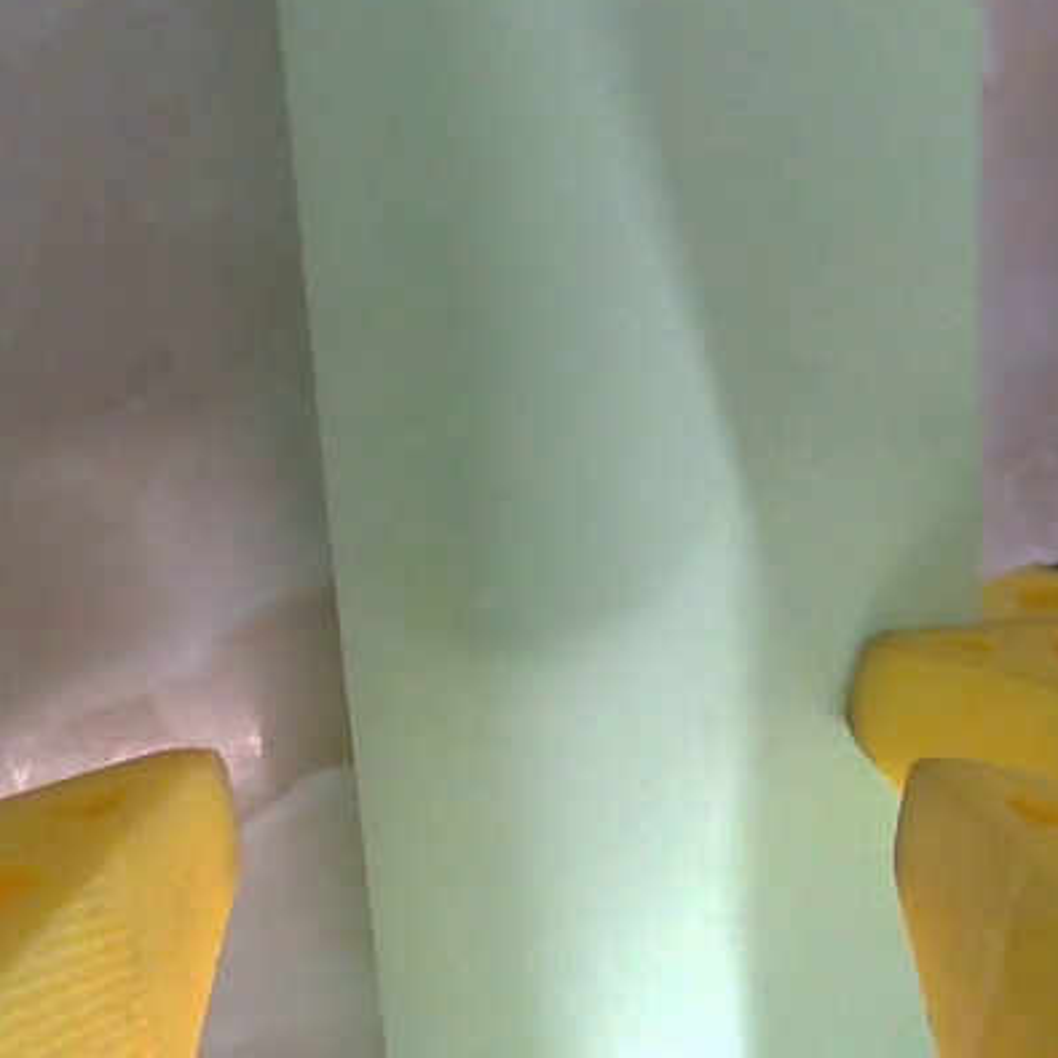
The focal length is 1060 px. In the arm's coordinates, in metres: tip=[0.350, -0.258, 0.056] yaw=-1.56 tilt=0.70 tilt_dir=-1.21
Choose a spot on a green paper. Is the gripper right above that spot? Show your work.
Green paper: pixel (638, 127)
Spot straight below the gripper: (396, 681)
Error right in the picture ≈ 0.024 m
Error up in the picture ≈ 0.060 m
Picture right, in the arm's axes = (cos(yaw), sin(yaw)) = (cos(-1.56), sin(-1.56)) = (0.011, -1.000)
Picture up, in the arm's axes = (-sin(yaw), cos(yaw)) = (1.000, 0.011)
Move = error right × picture right + error up × picture up = 0.024 × (0.011, -1.000) + 0.060 × (1.000, 0.011) = (0.060, -0.023) m
New position = tip + move = (0.350, -0.258) + (0.060, -0.023) = (0.410, -0.281) m
Length of the move = √(0.060² + (-0.023)²) = 0.064 m
Lined up (within 0.02 m)? 0.064 ≥ 0.02, so no
